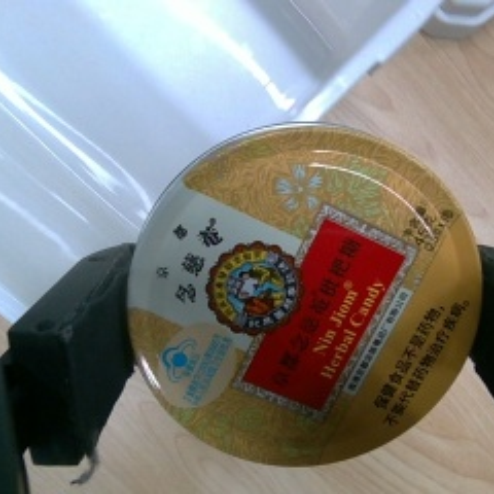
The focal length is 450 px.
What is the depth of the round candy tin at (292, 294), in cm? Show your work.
Real size ≈ 5.9 cm
Edges: (130, 294), (480, 294)
Apparent size = 480 - 130 = 350 px
Depth = focal length * real size / apparent size = 450 * 5.9 / 350 = 7.6 cm
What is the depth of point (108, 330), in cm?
7.3
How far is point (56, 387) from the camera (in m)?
0.063
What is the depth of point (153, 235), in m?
0.071
